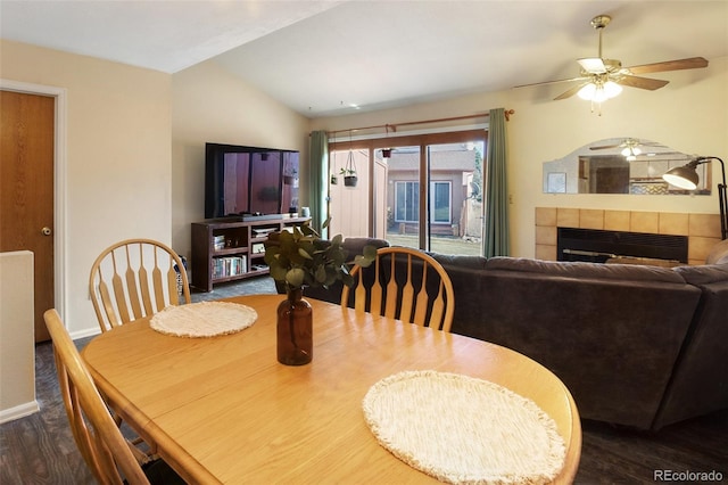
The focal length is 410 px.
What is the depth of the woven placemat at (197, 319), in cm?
144.6
